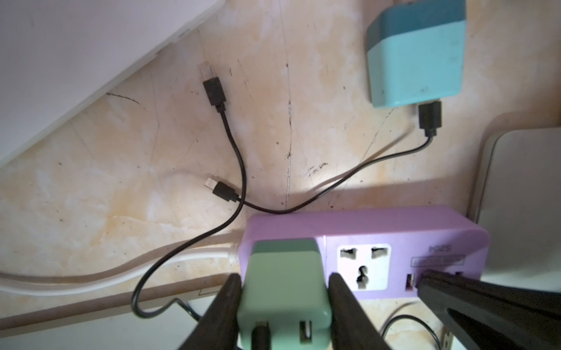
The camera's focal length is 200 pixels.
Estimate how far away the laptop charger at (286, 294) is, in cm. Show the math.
Physical size ~ 3.8 cm
Opposite edges: (242, 294), (327, 294)
Apparent size = 327 - 242 = 85 px
Depth = focal length * physical size / apparent size = 200 * 3.8 / 85 = 8.9 cm
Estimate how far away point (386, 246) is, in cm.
12.4
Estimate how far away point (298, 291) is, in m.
0.087
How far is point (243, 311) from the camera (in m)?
0.081
